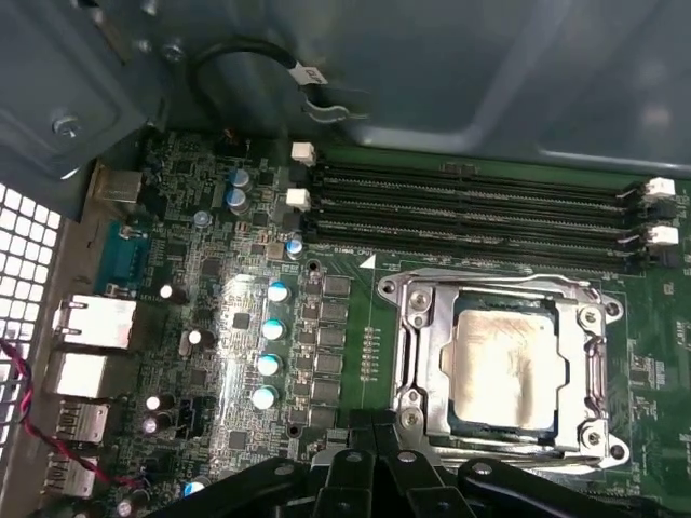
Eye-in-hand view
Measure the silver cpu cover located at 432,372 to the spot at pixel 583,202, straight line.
10.1 centimeters
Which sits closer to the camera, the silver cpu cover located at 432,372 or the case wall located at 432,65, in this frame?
The case wall sits closer.
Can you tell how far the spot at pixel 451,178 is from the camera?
About 18.6 centimeters.
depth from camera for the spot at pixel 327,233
The depth is 18.1 centimeters.
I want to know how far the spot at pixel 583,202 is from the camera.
Roughly 18.6 centimeters from the viewpoint.
